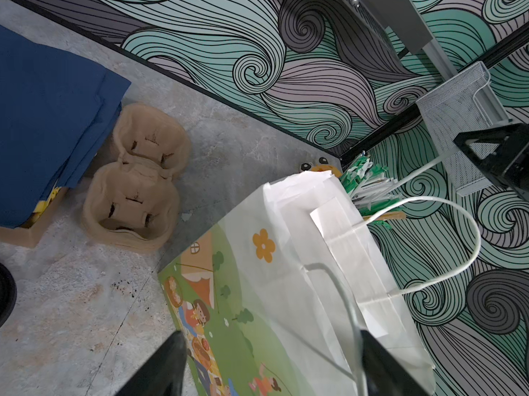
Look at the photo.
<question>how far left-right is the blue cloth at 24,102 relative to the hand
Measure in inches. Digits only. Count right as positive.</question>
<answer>-11.6</answer>
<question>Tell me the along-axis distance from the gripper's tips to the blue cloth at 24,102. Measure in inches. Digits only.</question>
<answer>10.1</answer>
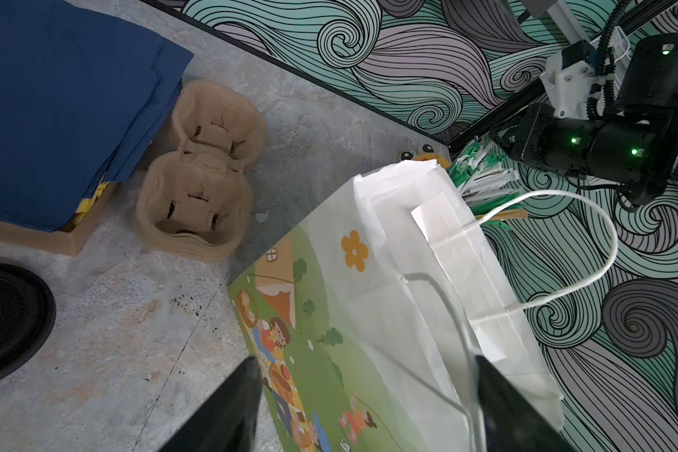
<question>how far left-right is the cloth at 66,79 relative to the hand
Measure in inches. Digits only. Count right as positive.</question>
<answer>-11.7</answer>
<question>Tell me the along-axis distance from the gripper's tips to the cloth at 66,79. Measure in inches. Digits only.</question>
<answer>10.2</answer>
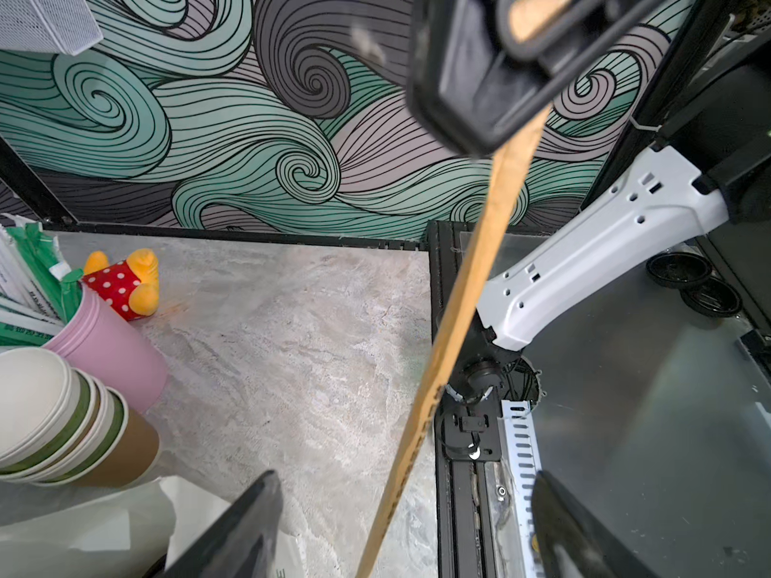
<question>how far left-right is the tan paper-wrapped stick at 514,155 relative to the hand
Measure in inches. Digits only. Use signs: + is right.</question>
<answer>+0.8</answer>
